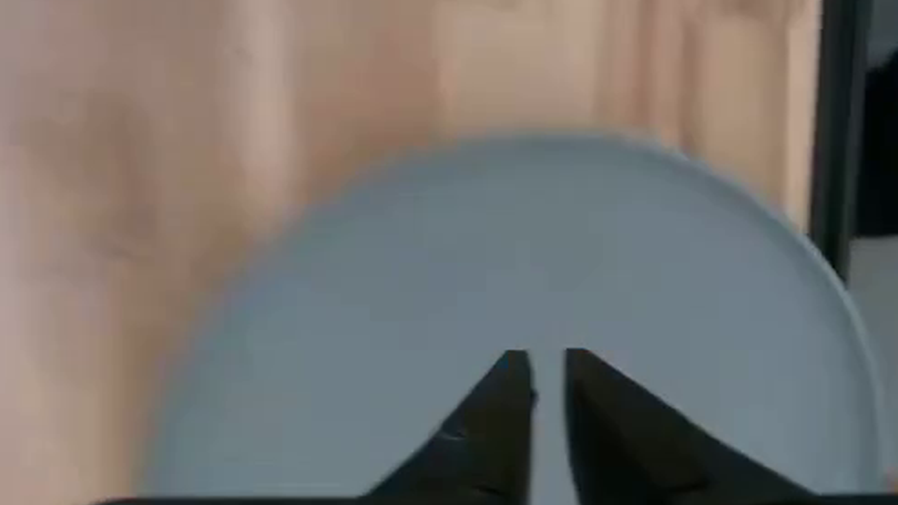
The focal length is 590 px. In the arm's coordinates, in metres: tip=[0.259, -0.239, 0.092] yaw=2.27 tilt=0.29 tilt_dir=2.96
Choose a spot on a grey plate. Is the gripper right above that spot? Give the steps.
Grey plate: pixel (523, 254)
Going straight down, the gripper lands at: (459, 288)
Offset right in the picture ≈ 0.022 m
Offset up in the picture ≈ 0.011 m
Picture right, in the arm's axes = (cos(yaw), sin(yaw)) = (cos(2.27), sin(2.27)) = (-0.644, 0.765)
Picture up, in the arm's axes = (-sin(yaw), cos(yaw)) = (-0.765, -0.644)
Move = offset right × picture right + offset up × picture up = 0.022 × (-0.644, 0.765) + 0.011 × (-0.765, -0.644) = (-0.023, 0.010) m
Target = tip + move = (0.259, -0.239) + (-0.023, 0.010) = (0.236, -0.229) m
Distance to move = √((-0.023)² + 0.010²) = 0.025 m
Lined up (within 0.02 m)? 0.025 ≥ 0.02, so no
